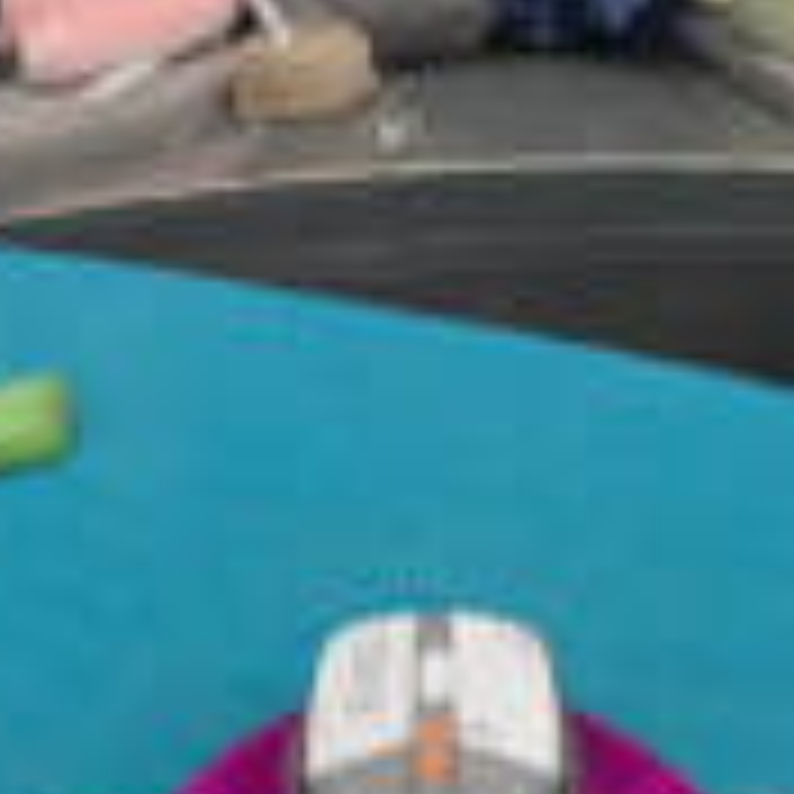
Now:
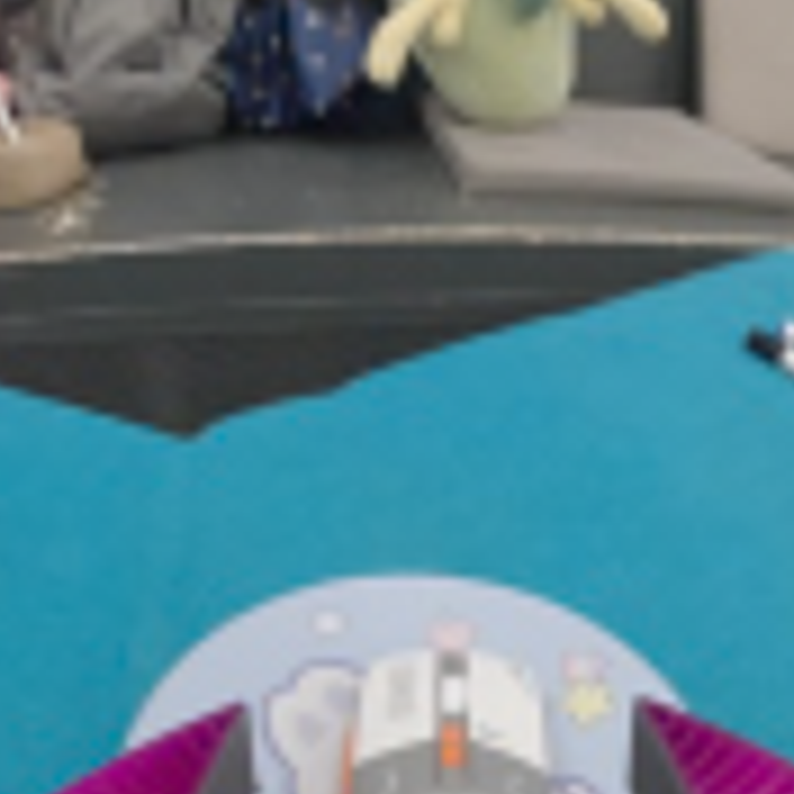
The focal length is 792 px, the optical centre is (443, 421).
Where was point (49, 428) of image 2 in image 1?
[651, 381]
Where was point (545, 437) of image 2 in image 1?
out of view
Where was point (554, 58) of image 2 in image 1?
out of view
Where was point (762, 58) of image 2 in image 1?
out of view
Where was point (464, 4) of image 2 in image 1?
out of view
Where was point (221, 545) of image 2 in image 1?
out of view
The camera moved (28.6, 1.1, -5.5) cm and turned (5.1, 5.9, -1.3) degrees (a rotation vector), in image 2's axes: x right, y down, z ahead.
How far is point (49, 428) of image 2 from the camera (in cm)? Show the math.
In image 1: (651, 381)
Lens distortion: too large to triangulate
Depth by eye ≈ 41.7 cm
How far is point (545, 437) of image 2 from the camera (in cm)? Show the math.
In image 1: out of view, so can't triangulate
Depth by eye ≈ 43.0 cm
